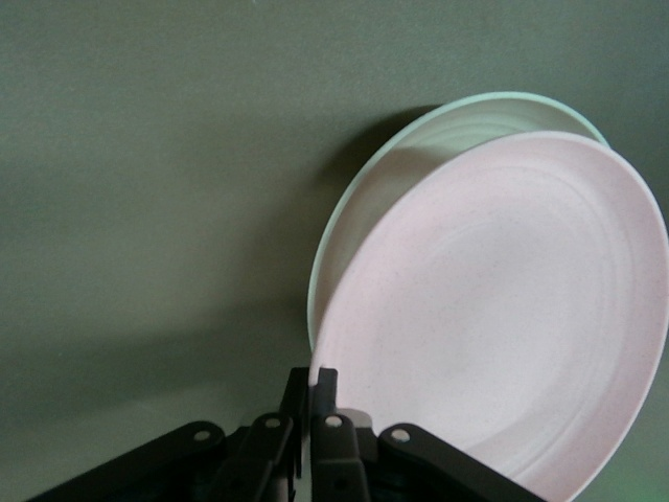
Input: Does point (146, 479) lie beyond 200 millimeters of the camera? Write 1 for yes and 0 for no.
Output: 0
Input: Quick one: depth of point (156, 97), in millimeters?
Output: Roughly 160 millimeters
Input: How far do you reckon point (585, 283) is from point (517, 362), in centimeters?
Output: Roughly 5.1 centimeters
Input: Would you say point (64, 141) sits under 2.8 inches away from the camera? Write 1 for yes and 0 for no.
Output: 0
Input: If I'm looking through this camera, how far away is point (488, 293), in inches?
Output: Roughly 7.3 inches
